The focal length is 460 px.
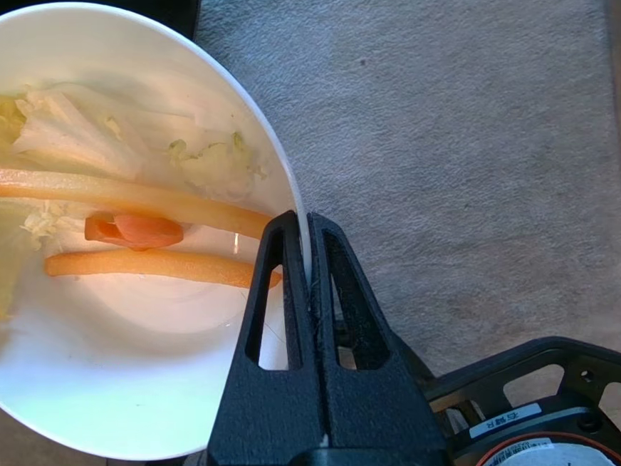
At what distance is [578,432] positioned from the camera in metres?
0.230

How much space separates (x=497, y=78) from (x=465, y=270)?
0.298m

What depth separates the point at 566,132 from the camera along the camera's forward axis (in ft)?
2.315

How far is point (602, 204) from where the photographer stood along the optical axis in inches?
28.39

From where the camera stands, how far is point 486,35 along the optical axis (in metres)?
0.690

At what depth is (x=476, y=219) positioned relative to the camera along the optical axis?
0.749 m

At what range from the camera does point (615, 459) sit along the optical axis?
22.2 cm

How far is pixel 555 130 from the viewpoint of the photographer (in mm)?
707

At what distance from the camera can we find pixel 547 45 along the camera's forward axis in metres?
0.684

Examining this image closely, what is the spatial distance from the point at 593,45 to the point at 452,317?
0.448 metres

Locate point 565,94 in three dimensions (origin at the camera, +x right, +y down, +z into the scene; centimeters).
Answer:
(36.4, -19.9, 69.5)

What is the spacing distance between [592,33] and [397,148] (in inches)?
11.79

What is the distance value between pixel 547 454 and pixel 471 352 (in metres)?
0.616

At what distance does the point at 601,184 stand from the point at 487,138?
17.7 cm

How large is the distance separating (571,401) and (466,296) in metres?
0.557

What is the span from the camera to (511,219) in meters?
0.744

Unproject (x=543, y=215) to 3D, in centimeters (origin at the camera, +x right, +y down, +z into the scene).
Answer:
(35.4, -2.6, 73.5)

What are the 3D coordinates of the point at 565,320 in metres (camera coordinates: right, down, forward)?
(0.409, 0.143, 0.773)
